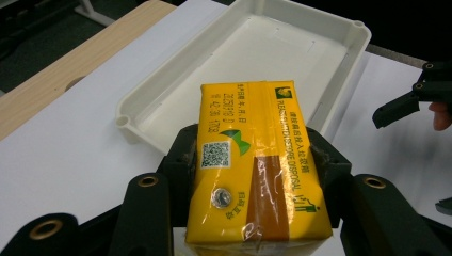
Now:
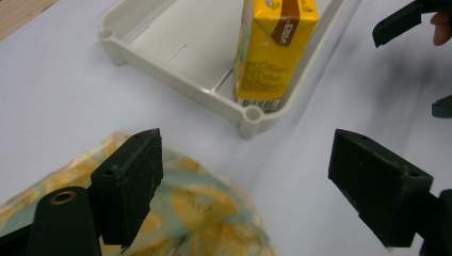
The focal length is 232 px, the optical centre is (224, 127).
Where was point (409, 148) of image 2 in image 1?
hidden
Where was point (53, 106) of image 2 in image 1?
[70, 186]
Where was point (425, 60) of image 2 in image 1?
[428, 135]
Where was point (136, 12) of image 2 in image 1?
[151, 92]
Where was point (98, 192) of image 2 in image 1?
on the gripper
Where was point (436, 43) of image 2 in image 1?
[437, 128]
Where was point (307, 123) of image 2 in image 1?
hidden
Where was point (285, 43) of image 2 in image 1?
hidden
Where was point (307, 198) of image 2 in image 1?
out of view
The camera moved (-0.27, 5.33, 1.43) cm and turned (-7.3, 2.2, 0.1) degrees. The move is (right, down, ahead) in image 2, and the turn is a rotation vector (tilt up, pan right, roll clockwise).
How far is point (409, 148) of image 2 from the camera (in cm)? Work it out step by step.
In image 1: hidden, so can't triangulate
Estimated depth ≈ 22.1 cm
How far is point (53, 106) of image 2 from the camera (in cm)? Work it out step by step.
In image 1: (70, 186)
Lens distortion: small
Corrected for the turn = (70, 186) rotated by (7.3, -2.2, -0.1) degrees = (61, 157)
Parallax in y = 157 - 106 = 51 px
Pixels from centre = 157 - 127 = 30 px
Depth = (focal length × move down - pixels from centre × move ahead) / parallax = (232 × 5.33 - 30 × 1.43) / 51 = (1236.56 - 42.9) / 51 = 1193.66 / 51 = 23.4 cm
